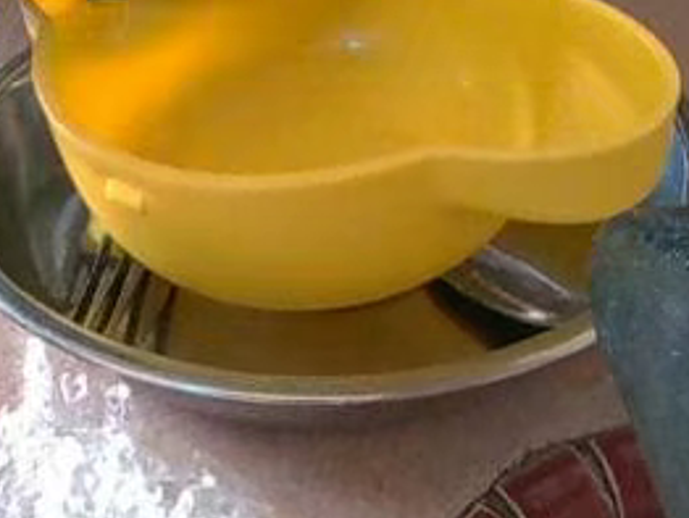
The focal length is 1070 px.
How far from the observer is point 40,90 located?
186 mm

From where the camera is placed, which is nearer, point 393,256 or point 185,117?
point 393,256

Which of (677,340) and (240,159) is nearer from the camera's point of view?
(677,340)

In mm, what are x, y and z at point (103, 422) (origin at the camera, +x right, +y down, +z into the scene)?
(-49, 33, 210)

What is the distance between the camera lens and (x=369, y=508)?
196mm

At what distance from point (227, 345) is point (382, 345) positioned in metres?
0.033

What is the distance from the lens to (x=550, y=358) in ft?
0.597

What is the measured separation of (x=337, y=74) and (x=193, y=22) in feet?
0.125

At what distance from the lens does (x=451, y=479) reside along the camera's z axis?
0.664ft

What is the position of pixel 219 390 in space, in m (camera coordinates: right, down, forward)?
(-0.022, 0.022, 0.178)

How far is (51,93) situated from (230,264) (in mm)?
46

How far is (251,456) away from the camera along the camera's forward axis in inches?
8.00

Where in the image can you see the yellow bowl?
(372, 140)

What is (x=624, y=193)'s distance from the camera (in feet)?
0.610

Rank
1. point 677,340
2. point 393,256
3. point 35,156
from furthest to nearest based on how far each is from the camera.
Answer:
1. point 35,156
2. point 393,256
3. point 677,340

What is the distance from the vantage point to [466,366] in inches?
6.96

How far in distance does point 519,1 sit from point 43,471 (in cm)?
14.0

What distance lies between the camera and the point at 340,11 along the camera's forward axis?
9.80 inches
